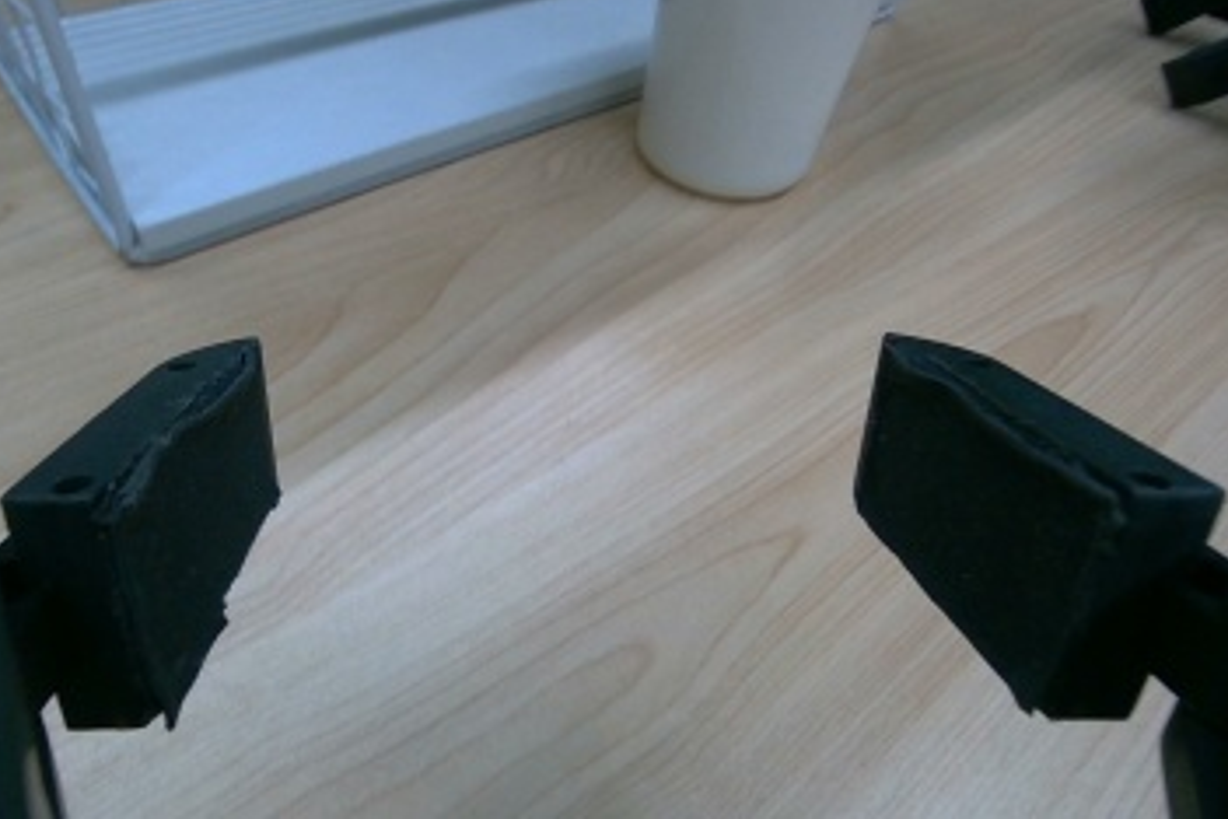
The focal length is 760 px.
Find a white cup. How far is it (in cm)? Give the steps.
Pixel: (757, 40)
Edges: (647, 66), (838, 93)
Apparent size = sqrt((838 - 647)^2 + (93 - 66)^2) = 193 px
Actual size ≈ 6.3 cm
Distance = focal length * actual size / apparent size = 760 * 6.3 / 193 = 24.8 cm
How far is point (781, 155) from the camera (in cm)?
25.6
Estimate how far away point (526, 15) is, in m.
0.33
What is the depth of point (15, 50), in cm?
25.3
